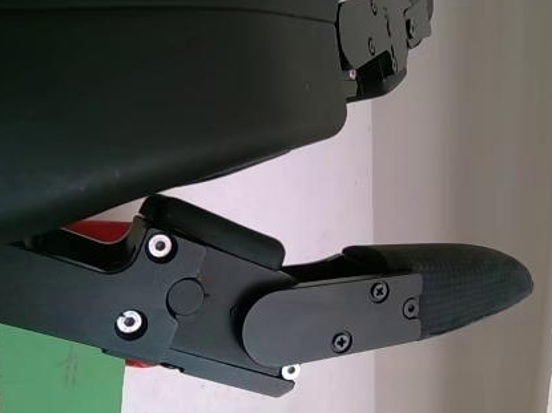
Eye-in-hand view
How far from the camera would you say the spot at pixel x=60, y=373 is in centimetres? 12.2 cm.
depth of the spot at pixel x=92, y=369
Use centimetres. 13.0 cm.
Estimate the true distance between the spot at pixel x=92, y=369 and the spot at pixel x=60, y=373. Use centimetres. 1.0 cm.
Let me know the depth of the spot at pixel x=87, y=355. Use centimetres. 12.9 cm.
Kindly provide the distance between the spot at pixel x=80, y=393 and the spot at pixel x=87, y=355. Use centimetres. 0.9 cm.
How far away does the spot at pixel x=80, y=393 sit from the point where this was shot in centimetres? 12.7 cm.
